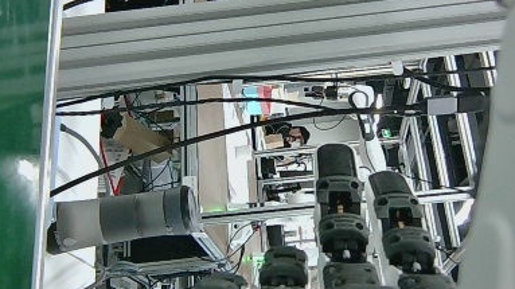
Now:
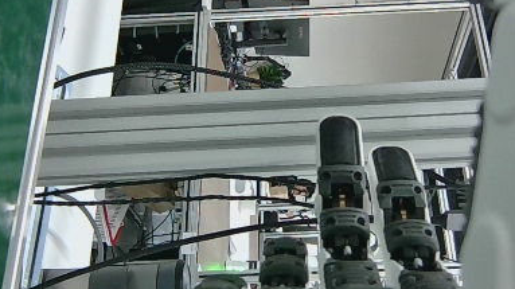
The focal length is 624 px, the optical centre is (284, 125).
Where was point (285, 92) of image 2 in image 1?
out of view
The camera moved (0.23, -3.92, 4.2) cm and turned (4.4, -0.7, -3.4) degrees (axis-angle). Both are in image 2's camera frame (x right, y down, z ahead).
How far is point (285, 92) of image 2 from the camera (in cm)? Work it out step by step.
Same point in image 1: out of view, so can't triangulate
Depth by eye ≈ 46.5 cm
